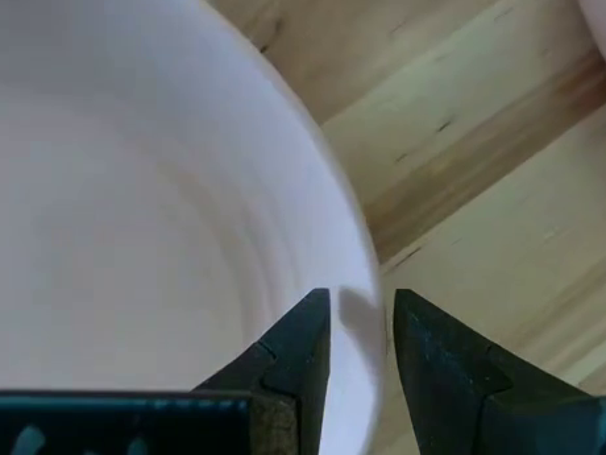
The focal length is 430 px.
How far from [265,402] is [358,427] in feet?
0.318

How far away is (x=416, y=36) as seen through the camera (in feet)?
0.368

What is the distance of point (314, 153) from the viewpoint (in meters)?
0.107

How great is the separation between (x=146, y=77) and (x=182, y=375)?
0.272 feet

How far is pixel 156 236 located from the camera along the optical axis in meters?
0.117

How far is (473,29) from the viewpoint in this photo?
11.4 cm

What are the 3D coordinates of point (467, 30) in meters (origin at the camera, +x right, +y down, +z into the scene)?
(0.045, -0.053, 0.114)

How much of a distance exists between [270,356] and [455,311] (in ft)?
0.286

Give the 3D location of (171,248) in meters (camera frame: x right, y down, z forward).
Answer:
(-0.036, 0.006, 0.119)

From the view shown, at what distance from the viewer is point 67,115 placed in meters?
0.108

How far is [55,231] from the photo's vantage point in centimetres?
11.4

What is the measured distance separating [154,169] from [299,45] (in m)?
0.049

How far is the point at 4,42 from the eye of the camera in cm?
10.0

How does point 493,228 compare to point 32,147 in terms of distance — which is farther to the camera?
point 493,228

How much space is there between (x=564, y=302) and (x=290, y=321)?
110 mm

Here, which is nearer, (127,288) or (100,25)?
(100,25)

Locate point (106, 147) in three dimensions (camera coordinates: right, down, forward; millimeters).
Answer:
(-49, -20, 111)

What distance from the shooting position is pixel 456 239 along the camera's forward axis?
12.9 cm

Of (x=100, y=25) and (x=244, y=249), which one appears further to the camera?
(x=244, y=249)

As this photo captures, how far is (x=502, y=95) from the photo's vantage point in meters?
0.120

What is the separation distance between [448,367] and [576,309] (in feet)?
0.335
